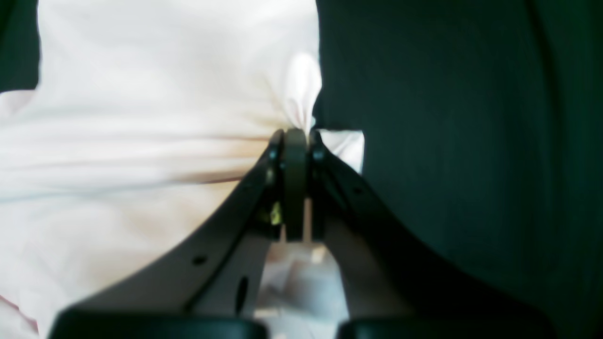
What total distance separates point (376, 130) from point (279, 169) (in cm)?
9.8

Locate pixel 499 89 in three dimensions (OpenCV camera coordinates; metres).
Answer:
(0.128, -0.052, 0.166)

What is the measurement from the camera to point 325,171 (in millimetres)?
93

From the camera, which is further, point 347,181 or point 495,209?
point 495,209

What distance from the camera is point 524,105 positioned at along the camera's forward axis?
16.7 cm

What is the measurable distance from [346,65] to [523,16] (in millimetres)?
115

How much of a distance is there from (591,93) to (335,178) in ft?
0.662

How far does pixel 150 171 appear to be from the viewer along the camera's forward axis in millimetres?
139

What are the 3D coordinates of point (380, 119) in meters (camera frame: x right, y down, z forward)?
(0.052, -0.033, 0.170)

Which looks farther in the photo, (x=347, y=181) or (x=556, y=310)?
(x=556, y=310)

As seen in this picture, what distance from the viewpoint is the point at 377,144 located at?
172mm

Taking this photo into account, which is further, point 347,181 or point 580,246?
point 580,246

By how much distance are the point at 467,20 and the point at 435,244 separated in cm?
14.8

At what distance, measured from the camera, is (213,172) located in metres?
0.140

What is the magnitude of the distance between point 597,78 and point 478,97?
3.10 inches

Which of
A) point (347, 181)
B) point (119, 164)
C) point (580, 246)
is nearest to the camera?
point (347, 181)

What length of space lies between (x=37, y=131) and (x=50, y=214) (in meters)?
0.046

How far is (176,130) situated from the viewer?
0.140m

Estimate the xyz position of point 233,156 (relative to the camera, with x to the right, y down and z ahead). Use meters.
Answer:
(-0.037, -0.007, 0.139)

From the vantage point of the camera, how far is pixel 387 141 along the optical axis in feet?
0.564

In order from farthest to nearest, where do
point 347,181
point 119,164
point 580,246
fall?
1. point 580,246
2. point 119,164
3. point 347,181

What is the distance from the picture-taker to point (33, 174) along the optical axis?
0.444 feet

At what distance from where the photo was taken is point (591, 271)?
182mm
